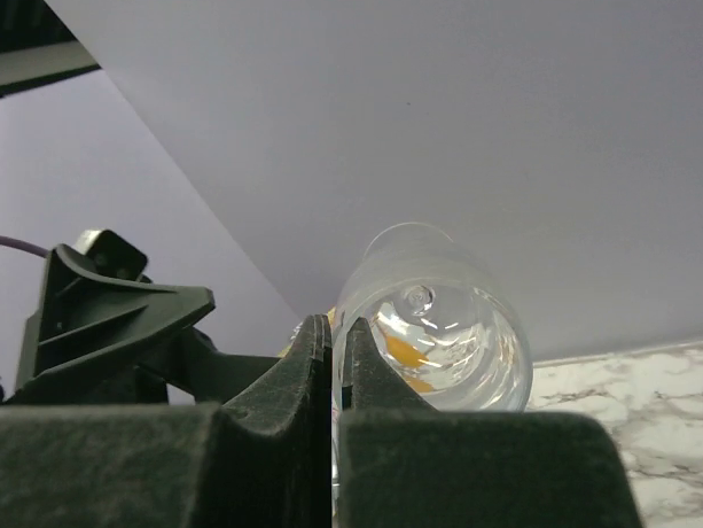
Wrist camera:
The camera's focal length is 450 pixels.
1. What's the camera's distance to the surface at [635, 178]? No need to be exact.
56 centimetres.
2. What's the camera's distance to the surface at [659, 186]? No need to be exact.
55 centimetres.
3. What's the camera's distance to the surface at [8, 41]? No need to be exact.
244 centimetres.
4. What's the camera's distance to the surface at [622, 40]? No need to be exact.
49 centimetres.
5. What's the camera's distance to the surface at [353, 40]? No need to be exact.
64 centimetres.
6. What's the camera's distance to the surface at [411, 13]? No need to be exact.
58 centimetres.
